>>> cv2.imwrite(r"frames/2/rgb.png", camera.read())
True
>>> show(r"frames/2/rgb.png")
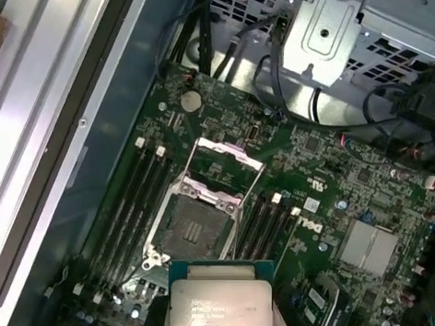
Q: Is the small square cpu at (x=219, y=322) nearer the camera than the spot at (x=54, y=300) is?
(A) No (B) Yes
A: (B) Yes
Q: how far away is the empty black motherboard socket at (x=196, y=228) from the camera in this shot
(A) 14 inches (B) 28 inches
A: (A) 14 inches
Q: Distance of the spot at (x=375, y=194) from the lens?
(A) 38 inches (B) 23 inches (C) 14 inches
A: (C) 14 inches
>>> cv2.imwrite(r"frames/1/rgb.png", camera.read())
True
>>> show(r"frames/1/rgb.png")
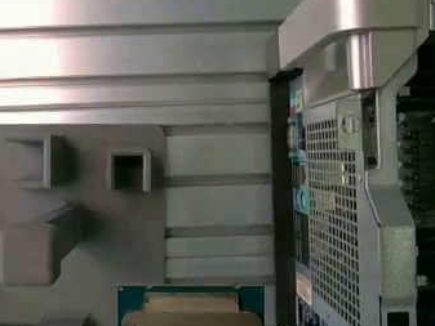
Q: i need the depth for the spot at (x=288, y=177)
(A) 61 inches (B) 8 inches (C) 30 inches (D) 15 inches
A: (D) 15 inches
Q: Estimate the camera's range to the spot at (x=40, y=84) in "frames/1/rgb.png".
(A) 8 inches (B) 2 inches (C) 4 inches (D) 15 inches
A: (D) 15 inches
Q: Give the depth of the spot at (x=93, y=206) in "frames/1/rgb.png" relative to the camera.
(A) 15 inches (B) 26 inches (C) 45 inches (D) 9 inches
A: (A) 15 inches
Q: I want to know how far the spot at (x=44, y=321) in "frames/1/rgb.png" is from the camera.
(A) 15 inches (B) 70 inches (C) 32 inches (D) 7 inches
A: (A) 15 inches
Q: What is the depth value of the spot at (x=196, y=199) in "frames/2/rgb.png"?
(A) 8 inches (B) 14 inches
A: (B) 14 inches
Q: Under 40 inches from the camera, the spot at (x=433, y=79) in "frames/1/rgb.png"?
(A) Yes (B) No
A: (A) Yes
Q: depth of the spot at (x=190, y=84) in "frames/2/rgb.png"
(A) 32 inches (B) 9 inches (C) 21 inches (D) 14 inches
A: (D) 14 inches
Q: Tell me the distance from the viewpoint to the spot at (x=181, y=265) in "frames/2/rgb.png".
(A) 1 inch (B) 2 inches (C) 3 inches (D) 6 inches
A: (D) 6 inches
